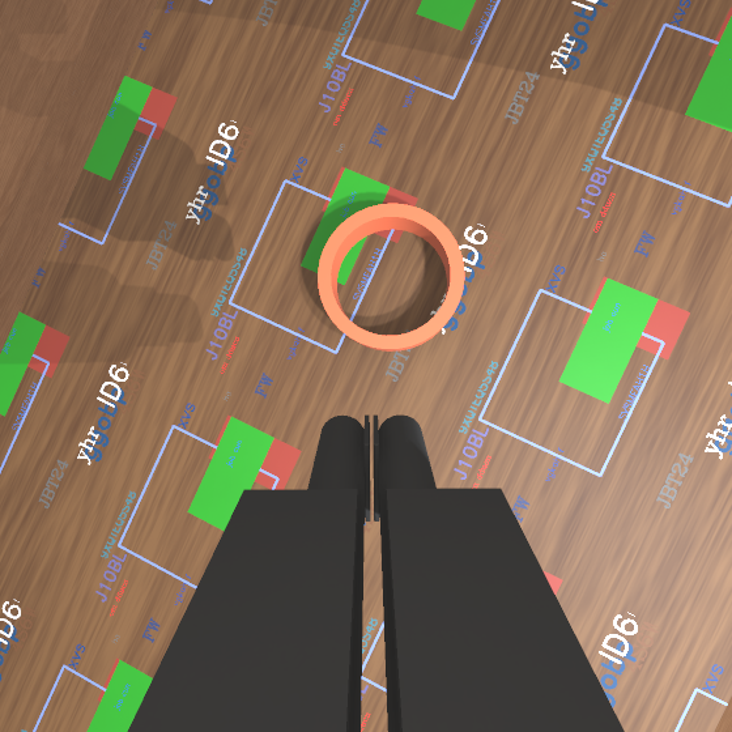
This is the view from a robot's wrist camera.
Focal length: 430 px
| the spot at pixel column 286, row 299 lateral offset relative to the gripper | left by 6 cm |
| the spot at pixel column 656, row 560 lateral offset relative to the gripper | right by 18 cm |
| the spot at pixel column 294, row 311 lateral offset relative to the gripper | left by 5 cm |
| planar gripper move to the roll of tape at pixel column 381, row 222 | right by 1 cm, then up by 7 cm |
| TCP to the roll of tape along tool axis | 18 cm |
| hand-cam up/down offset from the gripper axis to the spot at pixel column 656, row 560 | down by 14 cm |
